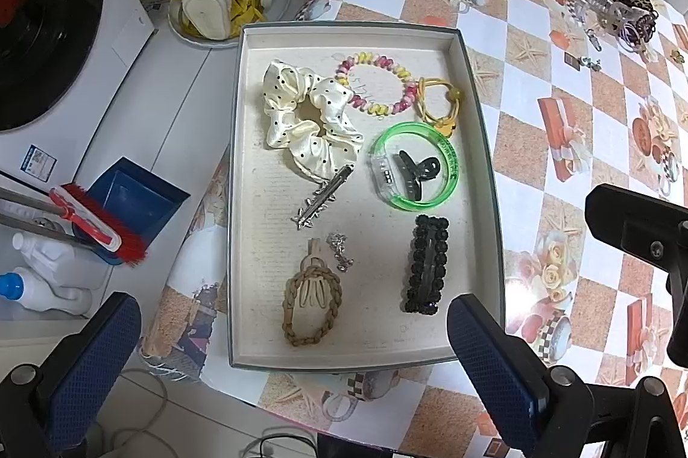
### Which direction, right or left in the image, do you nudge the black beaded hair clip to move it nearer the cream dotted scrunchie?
left

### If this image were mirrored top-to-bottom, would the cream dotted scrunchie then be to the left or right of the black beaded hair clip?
left

